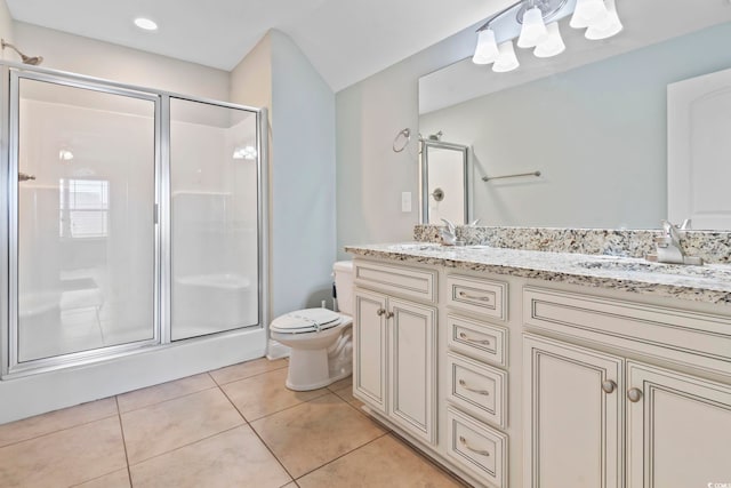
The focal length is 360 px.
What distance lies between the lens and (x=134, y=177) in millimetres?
2369

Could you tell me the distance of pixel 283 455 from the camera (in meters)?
1.57

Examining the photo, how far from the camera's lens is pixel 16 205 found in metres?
1.89

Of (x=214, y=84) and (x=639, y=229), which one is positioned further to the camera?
(x=214, y=84)

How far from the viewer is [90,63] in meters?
2.68

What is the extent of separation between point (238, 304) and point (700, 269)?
258cm

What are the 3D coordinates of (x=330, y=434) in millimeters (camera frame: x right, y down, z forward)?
(-168, 918, 1717)

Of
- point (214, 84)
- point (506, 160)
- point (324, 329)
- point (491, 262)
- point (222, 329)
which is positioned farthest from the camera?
point (214, 84)

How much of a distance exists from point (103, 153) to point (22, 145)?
1.24 feet

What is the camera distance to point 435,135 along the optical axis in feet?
7.01

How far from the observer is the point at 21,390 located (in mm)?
1861

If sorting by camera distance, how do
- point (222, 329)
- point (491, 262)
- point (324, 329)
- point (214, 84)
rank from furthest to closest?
point (214, 84) → point (222, 329) → point (324, 329) → point (491, 262)

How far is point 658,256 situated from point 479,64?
4.14ft

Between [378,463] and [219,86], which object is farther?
[219,86]

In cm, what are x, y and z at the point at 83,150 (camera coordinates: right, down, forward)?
(-177, -59, 225)

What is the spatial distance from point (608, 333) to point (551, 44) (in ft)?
4.45

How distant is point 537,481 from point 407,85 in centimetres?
216

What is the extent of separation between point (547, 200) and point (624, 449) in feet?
3.49

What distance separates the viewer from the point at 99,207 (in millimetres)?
2266

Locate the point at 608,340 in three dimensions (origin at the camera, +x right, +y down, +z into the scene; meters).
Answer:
(0.63, 0.25, 0.92)

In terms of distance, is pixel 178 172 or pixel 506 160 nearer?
pixel 506 160

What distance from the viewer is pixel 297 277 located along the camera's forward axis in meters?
2.76

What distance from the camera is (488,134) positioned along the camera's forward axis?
1.88 metres
